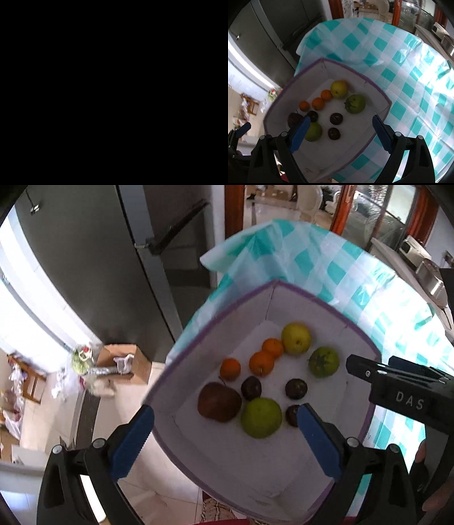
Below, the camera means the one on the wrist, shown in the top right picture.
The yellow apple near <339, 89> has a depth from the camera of 26.7 cm.
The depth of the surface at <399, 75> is 32.8 cm.
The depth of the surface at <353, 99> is 24.4 cm.
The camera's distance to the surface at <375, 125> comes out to 9.5 cm.
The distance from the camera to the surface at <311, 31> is 21.8 cm.
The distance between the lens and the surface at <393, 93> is 29.9 cm.
